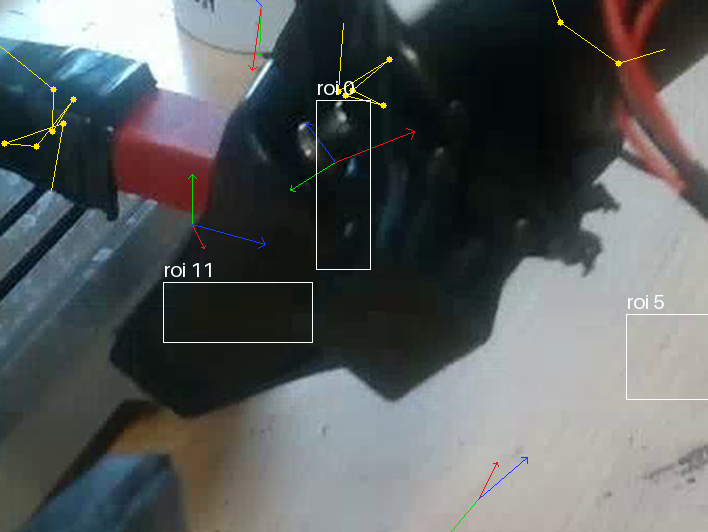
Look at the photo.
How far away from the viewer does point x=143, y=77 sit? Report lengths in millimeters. around 267 mm
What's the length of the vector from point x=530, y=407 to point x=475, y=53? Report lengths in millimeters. around 216 mm
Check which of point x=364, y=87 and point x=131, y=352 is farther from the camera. point x=131, y=352
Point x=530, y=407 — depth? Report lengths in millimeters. around 405 mm
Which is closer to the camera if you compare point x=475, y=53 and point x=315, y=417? point x=475, y=53
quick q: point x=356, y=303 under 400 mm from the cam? yes
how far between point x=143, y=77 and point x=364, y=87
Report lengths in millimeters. around 67 mm
